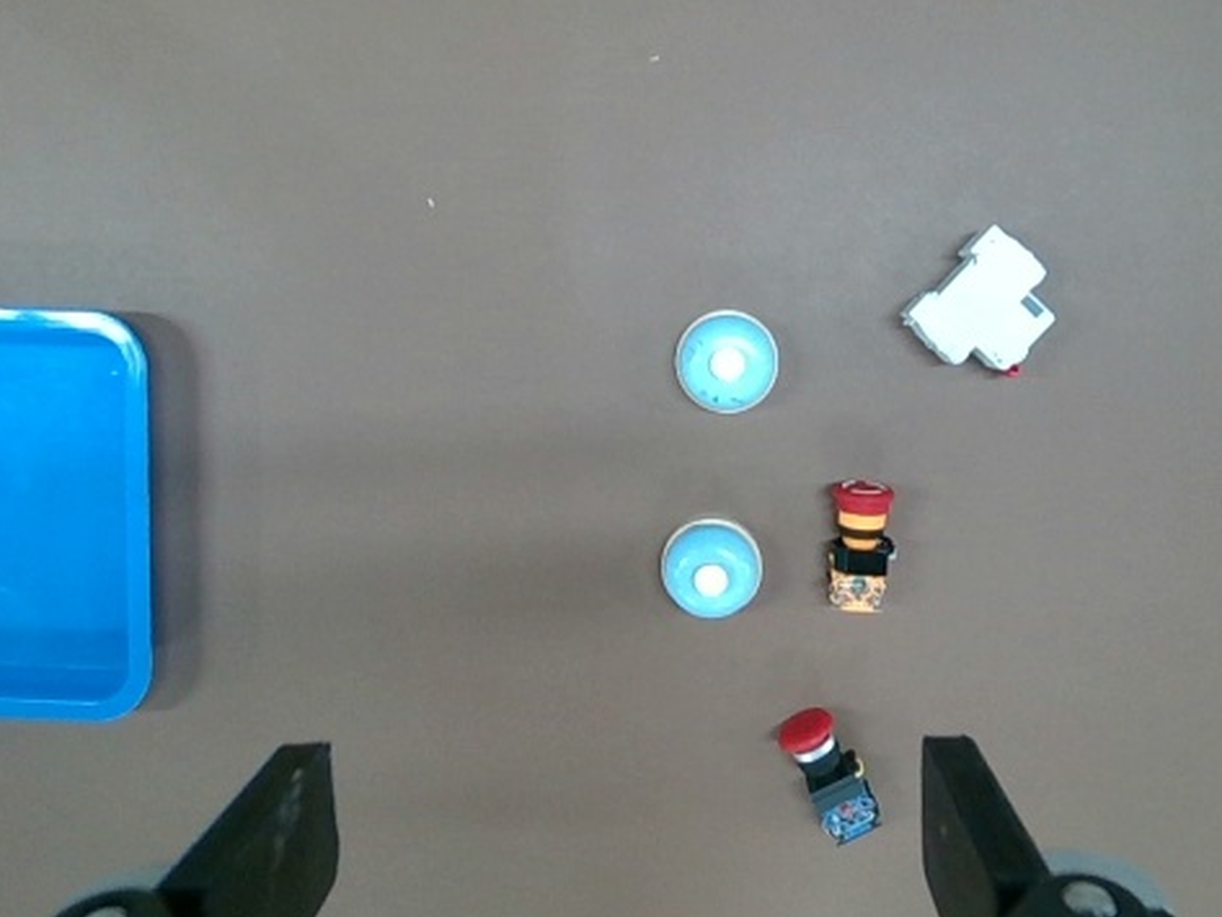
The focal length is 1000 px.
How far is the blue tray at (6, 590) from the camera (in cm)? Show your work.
True span ≈ 26.2 cm
Opposite edges: (6, 311), (6, 716)
Span in pixels = 716 − 311 = 405 px
Distance from the camera = focal length × true span ÷ span in pixels = 1000 × 26.2 ÷ 405 = 64.7 cm
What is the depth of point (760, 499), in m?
0.638
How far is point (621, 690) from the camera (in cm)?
65.1
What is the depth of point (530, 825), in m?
0.661
